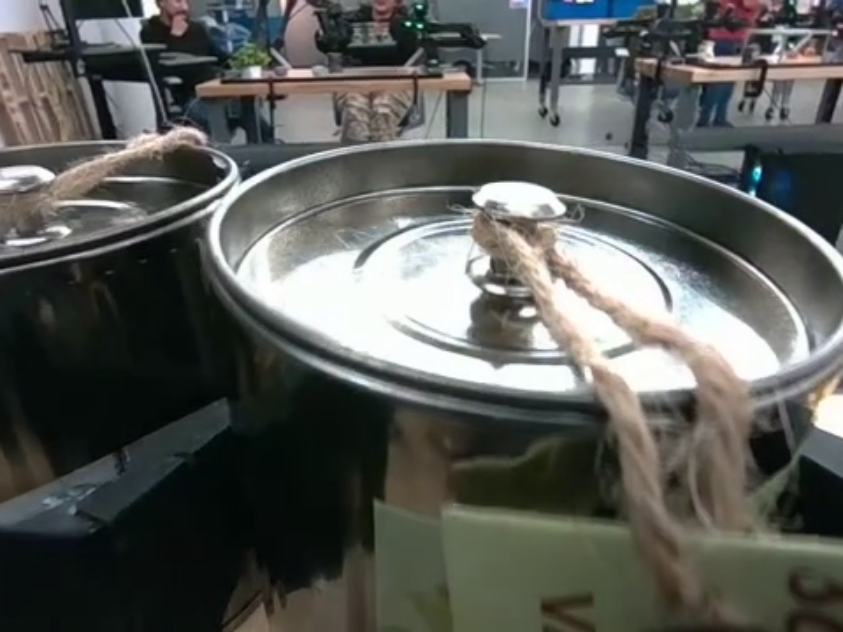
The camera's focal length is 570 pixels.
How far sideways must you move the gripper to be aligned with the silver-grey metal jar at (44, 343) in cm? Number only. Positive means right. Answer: -6.5
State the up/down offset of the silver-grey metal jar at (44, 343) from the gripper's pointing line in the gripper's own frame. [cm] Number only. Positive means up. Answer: 2.5
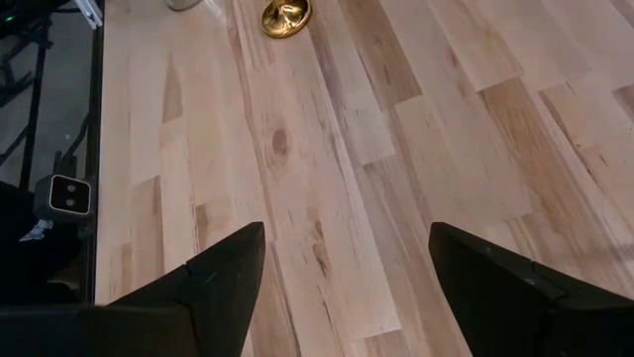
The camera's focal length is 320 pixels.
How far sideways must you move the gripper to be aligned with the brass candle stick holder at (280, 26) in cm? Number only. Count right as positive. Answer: -6.5
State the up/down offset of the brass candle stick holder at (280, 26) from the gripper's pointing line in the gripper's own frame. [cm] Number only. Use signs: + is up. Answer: 9.4
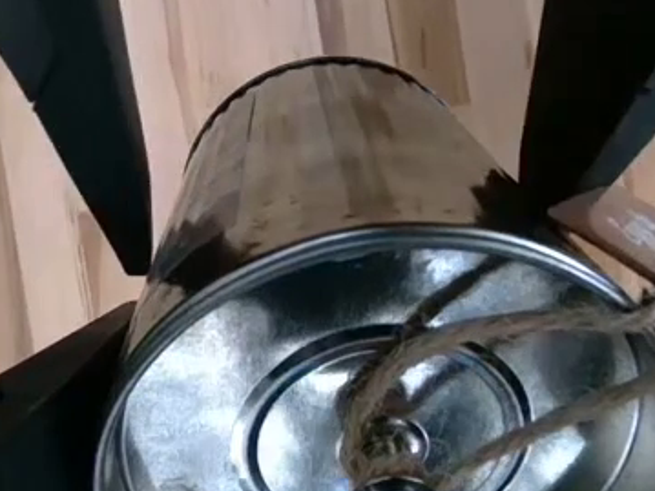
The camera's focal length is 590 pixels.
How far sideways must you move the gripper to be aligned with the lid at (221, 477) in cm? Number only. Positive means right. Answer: -2.3
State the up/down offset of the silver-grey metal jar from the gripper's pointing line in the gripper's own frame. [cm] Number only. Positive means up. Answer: 3.3
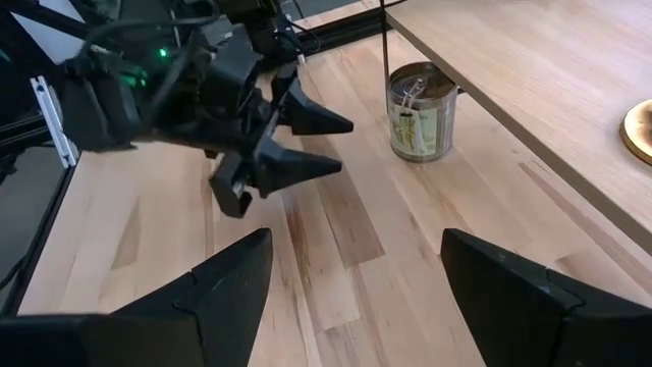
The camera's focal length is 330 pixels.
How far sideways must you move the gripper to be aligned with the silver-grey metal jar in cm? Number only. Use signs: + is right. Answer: 8.5
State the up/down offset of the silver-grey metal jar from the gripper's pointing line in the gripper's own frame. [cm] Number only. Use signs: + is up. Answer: 2.3
